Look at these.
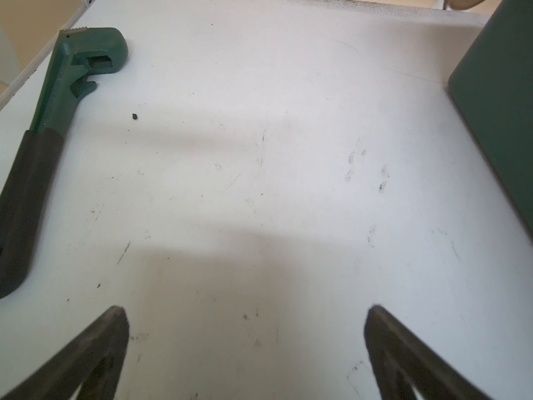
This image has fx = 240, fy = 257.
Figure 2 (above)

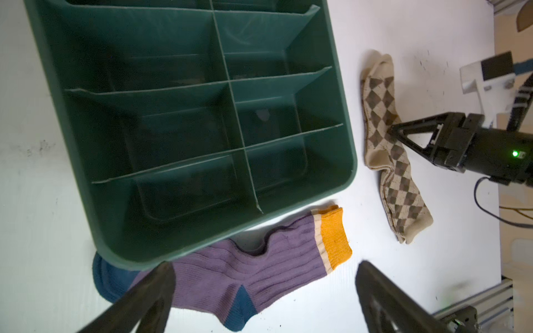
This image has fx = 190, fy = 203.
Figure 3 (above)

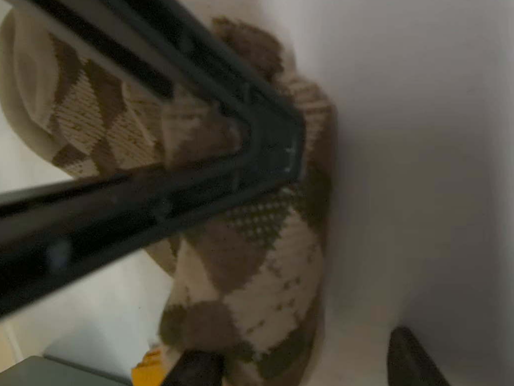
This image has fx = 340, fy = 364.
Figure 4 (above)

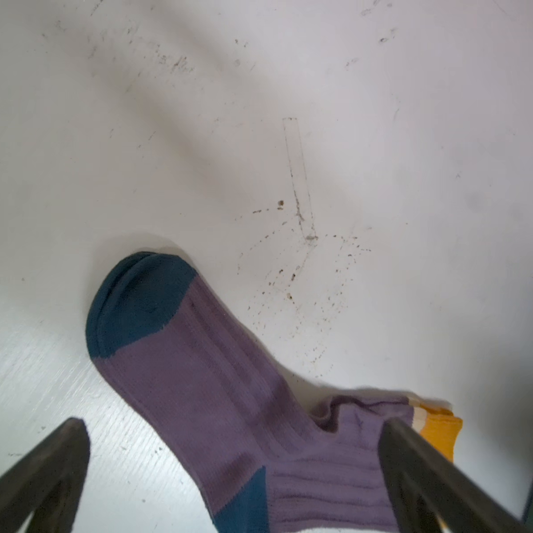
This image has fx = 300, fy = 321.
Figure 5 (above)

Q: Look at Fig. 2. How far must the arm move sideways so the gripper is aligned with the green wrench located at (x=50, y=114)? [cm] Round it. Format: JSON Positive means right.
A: {"right_cm": -15}
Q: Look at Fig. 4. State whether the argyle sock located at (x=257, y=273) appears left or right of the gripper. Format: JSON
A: {"value": "left"}
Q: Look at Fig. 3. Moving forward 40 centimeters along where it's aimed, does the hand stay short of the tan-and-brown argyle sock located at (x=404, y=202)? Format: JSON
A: {"value": false}
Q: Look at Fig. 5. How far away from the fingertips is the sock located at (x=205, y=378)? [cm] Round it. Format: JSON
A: {"value_cm": 10}
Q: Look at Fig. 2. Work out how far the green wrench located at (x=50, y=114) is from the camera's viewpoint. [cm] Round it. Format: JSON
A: {"value_cm": 19}
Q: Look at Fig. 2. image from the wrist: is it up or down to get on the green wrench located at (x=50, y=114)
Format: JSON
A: {"value": "up"}
